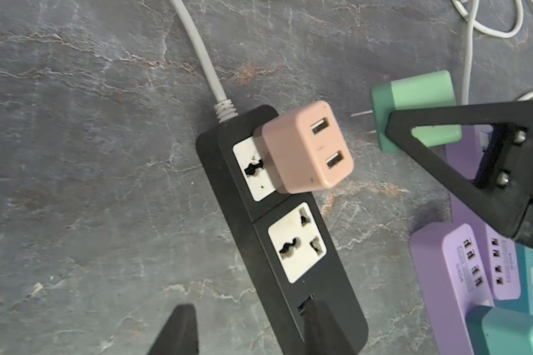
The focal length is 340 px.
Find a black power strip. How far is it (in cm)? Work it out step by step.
Position in the image: (277, 226)
Edges: (242, 257), (324, 222)
Size in the image = sqrt((324 - 242)**2 + (257 - 222)**2) = 89 px
Physical size ~ 5.7 cm
Distance from the camera = focal length * physical size / size in the image = 340 * 5.7 / 89 = 21.8 cm
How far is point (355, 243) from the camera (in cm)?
27.5
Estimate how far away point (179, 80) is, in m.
0.23
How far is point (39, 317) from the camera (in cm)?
16.6
